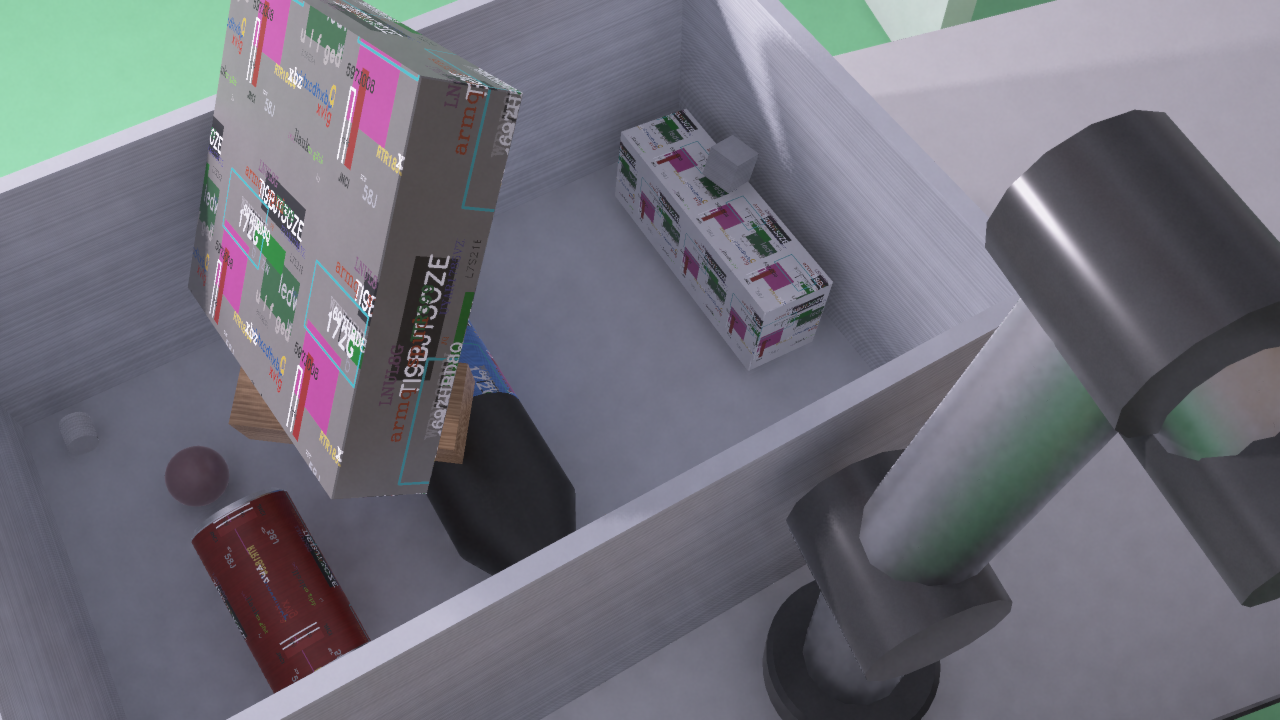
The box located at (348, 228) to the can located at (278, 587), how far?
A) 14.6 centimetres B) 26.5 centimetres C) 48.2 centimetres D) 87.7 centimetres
B
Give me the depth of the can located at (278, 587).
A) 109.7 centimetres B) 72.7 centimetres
B
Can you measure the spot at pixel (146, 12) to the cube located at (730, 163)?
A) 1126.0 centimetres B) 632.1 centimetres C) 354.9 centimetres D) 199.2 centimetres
D
